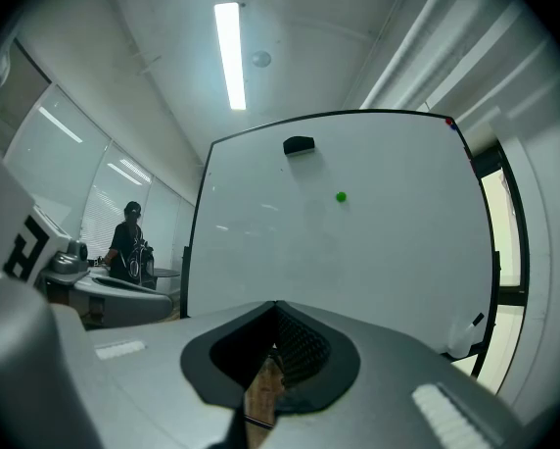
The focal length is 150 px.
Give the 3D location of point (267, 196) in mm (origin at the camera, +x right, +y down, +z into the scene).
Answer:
(-44, -101, 528)

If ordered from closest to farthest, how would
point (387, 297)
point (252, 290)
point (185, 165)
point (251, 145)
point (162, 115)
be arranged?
point (387, 297)
point (252, 290)
point (251, 145)
point (162, 115)
point (185, 165)

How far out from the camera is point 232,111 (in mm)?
2037

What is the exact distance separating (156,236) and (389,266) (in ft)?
11.21

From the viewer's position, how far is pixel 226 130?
2.45 m

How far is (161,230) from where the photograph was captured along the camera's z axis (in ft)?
8.23

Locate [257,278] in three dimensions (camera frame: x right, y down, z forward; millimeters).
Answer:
(-72, 178, 463)

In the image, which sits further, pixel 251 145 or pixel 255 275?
pixel 251 145

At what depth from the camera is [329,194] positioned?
0.46 metres

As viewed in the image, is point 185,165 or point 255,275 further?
point 185,165

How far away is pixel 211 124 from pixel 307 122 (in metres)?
2.63

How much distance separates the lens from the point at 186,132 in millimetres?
2466

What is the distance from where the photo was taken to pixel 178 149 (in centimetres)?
259.6

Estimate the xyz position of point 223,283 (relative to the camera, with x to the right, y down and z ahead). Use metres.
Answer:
(-0.207, 0.218, 0.500)

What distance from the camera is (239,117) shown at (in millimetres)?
2149

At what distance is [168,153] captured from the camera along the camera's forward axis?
239.3 cm

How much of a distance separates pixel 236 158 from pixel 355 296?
0.71m

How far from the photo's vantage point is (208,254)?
55.5cm

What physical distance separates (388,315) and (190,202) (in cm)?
407.2

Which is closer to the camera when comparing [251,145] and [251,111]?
[251,145]

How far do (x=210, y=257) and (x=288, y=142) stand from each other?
1.755 feet

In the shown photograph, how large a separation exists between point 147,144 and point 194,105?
1063 mm

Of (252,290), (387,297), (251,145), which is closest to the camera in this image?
(387,297)
